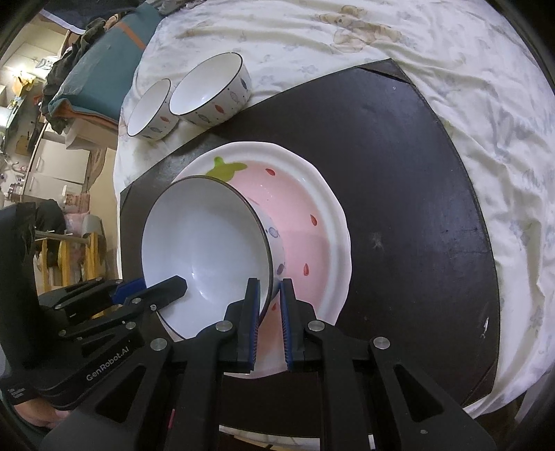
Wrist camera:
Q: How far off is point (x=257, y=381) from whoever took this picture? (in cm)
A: about 18.3 centimetres
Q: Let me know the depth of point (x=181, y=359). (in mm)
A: about 62 millimetres
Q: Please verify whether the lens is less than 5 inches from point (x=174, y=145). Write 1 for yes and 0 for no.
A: 0
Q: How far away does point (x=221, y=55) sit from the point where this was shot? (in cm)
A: about 21.0 centimetres
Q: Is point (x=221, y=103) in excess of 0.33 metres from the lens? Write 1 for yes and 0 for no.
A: 0
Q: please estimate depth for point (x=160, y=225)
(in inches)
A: about 6.1 inches
